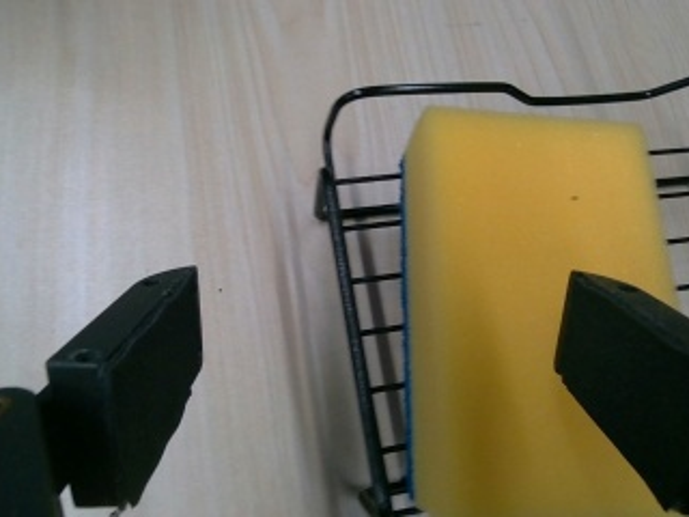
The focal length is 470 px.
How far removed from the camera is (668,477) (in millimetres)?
66

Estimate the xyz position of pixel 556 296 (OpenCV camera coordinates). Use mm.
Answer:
(57, 10, 127)

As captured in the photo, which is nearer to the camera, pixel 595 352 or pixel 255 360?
pixel 595 352

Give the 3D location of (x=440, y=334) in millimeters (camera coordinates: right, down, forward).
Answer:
(24, 19, 120)

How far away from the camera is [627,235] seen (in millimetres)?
135

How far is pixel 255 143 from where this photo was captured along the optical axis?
20.0 centimetres

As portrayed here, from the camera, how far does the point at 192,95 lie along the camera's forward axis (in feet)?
0.665

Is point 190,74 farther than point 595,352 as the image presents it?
Yes

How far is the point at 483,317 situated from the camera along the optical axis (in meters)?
0.122

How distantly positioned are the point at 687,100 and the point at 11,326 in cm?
32.1

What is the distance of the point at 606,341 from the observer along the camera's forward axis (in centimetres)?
7.8

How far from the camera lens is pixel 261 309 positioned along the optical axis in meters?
0.180

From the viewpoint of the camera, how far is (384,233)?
196mm

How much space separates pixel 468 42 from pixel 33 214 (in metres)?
0.210

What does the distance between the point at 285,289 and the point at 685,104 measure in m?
0.222

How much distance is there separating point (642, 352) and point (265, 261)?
13.8 cm

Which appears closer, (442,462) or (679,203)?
(442,462)

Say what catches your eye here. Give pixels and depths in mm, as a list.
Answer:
- sponge (524, 281): 126 mm
